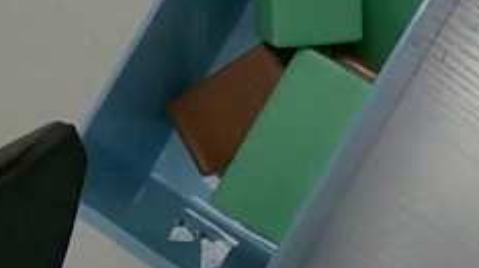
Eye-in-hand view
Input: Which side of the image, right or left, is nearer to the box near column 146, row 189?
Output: left
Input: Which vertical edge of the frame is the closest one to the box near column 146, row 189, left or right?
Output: left
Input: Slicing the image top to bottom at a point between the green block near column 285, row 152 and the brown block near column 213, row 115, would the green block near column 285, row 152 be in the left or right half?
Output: right
